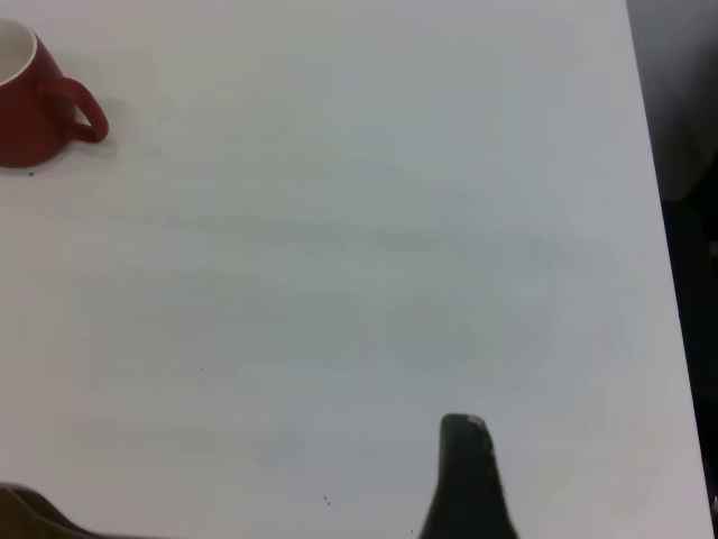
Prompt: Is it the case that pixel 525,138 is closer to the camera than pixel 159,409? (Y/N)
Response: N.

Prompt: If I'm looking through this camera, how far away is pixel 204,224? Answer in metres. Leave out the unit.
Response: 0.54

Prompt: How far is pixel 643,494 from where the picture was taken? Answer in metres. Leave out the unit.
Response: 0.45

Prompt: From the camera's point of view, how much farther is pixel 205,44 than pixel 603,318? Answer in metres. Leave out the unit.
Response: 0.12

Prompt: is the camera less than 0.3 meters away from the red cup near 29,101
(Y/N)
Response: N.

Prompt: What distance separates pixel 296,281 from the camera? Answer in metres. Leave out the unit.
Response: 0.52

